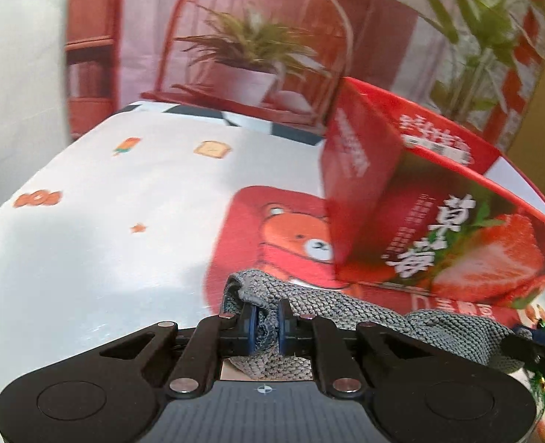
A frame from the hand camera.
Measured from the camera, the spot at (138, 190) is 25 cm away.
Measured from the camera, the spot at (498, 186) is 15 cm away.
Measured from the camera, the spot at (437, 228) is 18 cm away.
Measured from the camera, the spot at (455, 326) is 15 cm away.
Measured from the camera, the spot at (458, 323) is 15 cm away.
